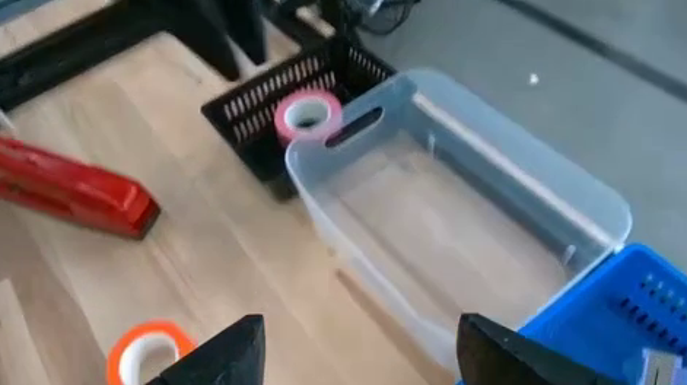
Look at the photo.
Turn this picture through a full turn: is the roll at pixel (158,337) then on the right or left of it?
left
In the camera's view, shifting the gripper which way, left or right, would narrow the sideways gap to the roll?
left
